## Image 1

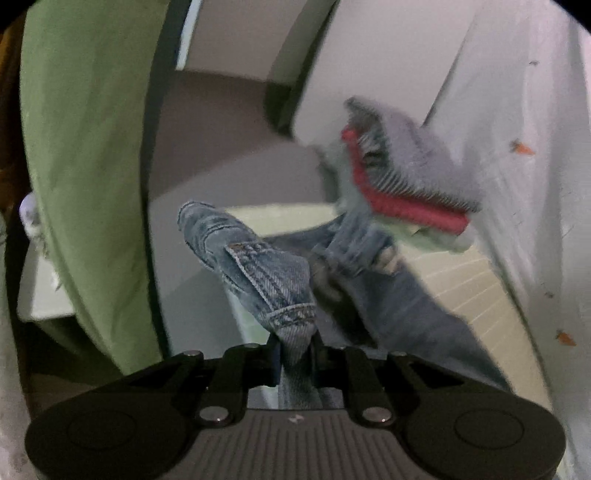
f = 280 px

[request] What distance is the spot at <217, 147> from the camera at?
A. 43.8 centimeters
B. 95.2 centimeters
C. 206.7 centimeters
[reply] A
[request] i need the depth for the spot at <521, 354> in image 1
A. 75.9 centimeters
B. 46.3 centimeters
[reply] B
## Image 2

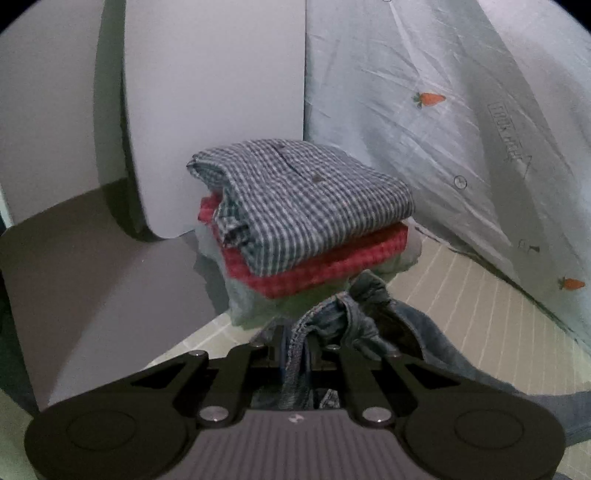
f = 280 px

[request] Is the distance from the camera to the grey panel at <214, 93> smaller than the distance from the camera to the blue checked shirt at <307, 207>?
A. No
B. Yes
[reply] A
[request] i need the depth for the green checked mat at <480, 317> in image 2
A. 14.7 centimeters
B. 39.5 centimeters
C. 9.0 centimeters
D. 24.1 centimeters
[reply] B
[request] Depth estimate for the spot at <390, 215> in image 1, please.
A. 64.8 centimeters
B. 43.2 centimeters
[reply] B
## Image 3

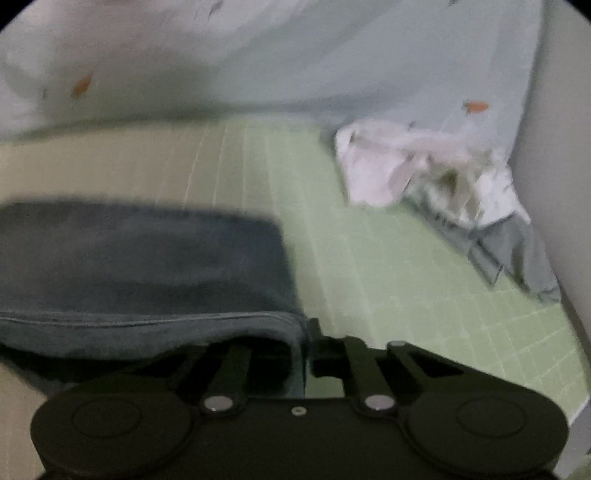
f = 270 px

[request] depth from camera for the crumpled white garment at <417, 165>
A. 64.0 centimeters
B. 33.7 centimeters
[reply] B
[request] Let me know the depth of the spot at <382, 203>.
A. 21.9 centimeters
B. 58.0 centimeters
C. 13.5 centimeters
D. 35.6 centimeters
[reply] D
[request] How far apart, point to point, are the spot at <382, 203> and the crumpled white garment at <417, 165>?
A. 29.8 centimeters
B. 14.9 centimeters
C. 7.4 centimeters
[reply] C
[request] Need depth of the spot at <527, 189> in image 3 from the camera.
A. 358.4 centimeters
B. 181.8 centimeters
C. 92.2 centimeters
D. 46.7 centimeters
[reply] D
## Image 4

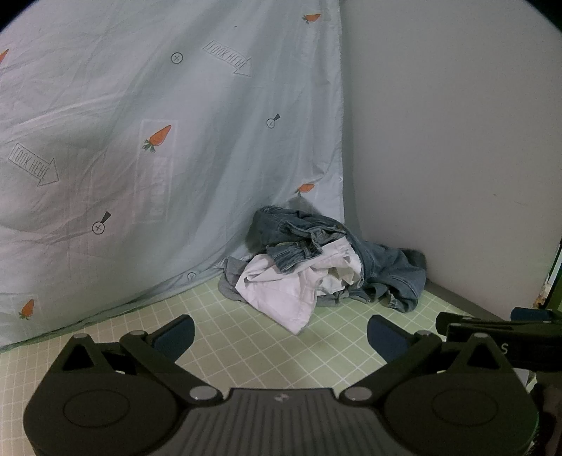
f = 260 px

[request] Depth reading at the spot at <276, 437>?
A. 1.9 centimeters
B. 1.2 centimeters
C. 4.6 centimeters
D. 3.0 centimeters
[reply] C
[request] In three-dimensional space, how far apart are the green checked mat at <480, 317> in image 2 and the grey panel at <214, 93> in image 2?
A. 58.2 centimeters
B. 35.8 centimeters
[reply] A
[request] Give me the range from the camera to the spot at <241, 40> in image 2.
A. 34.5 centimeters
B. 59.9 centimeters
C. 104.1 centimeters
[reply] A
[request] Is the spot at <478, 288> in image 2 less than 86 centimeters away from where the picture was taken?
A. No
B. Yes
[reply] B
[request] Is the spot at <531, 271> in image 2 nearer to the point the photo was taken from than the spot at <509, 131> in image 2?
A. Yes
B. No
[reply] B
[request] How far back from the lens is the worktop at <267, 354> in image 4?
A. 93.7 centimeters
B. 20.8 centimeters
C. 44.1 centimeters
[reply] C
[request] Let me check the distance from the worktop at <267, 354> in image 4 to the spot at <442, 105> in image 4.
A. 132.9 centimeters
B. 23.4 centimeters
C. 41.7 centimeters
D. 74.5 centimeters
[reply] D
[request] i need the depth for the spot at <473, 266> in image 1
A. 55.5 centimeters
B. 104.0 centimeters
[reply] A
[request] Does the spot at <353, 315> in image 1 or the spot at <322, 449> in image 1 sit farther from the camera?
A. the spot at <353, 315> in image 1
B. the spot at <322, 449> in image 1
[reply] A
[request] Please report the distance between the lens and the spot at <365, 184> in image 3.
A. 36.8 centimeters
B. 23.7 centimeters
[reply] A
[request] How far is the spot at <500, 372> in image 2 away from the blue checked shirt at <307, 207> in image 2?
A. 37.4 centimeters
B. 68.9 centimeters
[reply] A
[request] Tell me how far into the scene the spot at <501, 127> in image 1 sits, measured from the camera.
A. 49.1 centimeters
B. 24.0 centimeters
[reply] A
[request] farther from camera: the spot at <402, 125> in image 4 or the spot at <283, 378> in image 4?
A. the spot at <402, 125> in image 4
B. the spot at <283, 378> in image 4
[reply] A
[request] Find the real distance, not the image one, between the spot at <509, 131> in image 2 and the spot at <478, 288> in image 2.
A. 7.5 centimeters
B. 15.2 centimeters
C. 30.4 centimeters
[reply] C
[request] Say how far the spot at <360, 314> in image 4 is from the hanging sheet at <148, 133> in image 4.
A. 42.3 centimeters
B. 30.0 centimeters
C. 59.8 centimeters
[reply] C
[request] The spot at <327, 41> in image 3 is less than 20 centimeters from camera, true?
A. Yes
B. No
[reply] B
